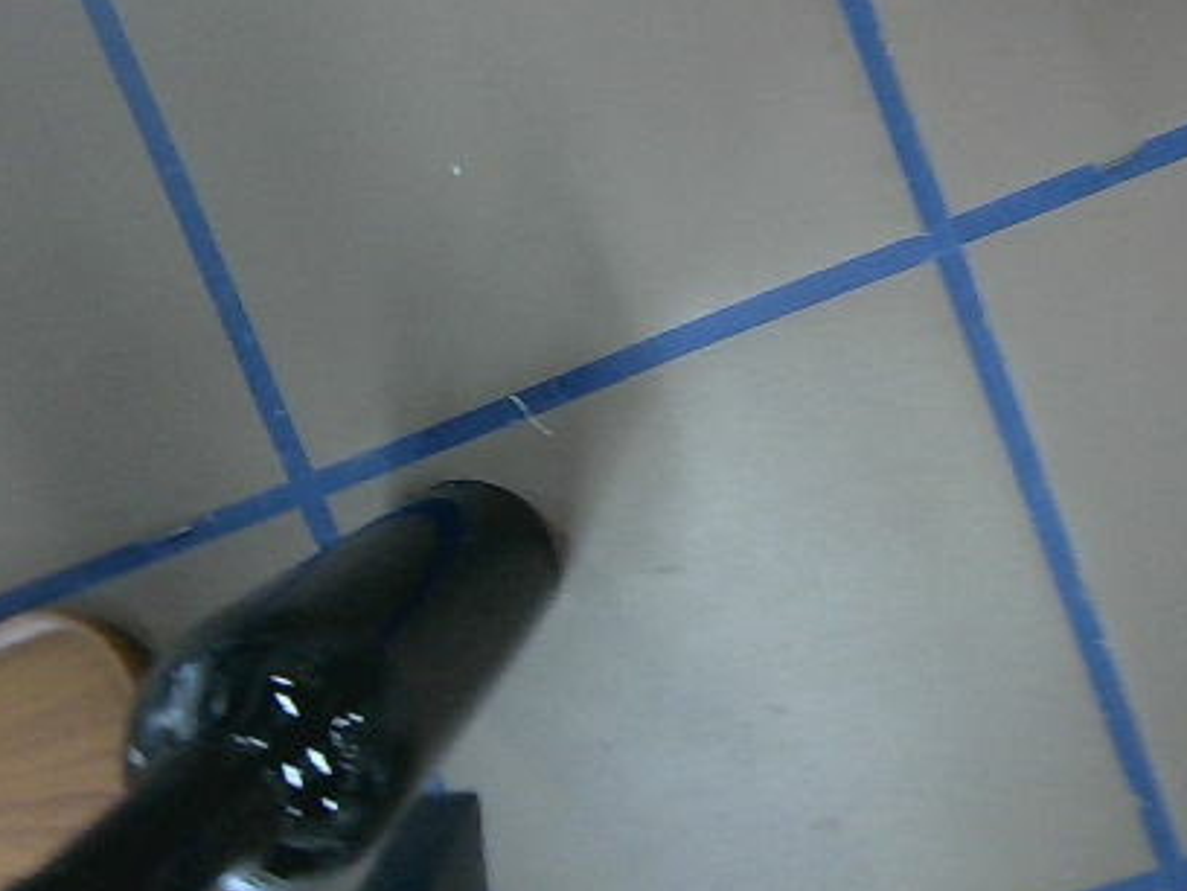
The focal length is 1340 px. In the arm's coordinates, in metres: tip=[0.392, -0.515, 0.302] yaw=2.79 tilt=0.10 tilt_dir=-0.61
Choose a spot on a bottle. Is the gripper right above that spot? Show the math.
Bottle: pixel (292, 723)
Where the gripper would land: (910, 428)
Error right in the image ~ -0.139 m
Error up in the image ~ -0.042 m
Image right, in the arm's axes = (cos(yaw), sin(yaw)) = (cos(2.79), sin(2.79)) = (-0.939, 0.344)
Image up, in the arm's axes = (-sin(yaw), cos(yaw)) = (-0.344, -0.939)
Move = error right * image right + error up * image up = -0.139 * (-0.939, 0.344) + (-0.042) * (-0.344, -0.939) = (0.145, -0.008) m
Target = tip + move = (0.392, -0.515) + (0.145, -0.008) = (0.537, -0.523) m
Distance to move = sqrt(0.145**2 + (-0.008)**2) = 0.145 m
Lined up (within 0.02 m)? 0.145 >= 0.02, so no
